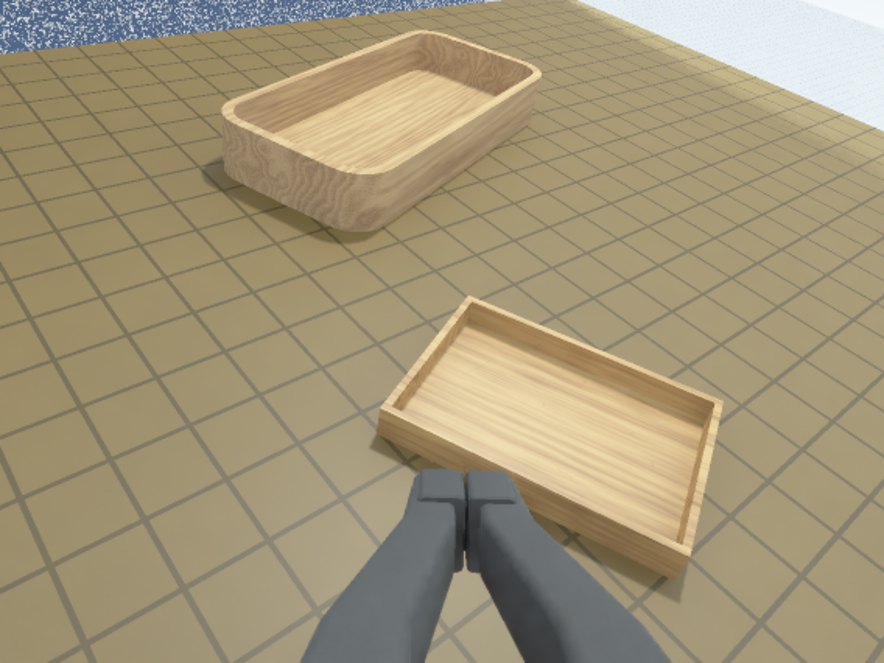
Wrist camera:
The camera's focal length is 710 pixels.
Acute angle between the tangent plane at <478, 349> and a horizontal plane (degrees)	0°
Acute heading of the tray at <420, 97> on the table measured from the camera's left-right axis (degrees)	59°
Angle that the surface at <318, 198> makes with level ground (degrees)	90°
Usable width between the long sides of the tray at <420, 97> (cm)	8.6cm
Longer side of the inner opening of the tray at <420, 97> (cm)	19.0cm
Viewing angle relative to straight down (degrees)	49°
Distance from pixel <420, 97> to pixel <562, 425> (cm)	27.0cm
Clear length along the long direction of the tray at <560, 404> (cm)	9.7cm
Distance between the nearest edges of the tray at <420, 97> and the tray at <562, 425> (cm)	7.1cm
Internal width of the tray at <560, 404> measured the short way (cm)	6.7cm
